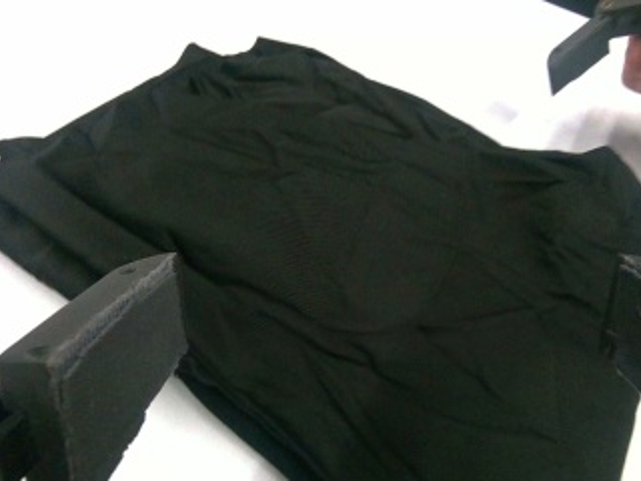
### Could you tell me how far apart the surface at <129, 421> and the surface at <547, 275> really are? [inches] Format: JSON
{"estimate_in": 7}

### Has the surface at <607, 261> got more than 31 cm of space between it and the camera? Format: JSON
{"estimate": false}

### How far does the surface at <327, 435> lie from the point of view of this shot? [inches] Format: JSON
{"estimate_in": 5}

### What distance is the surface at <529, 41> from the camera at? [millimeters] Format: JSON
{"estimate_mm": 357}

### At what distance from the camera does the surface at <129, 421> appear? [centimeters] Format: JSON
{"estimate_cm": 7}

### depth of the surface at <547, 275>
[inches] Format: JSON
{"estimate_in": 7}

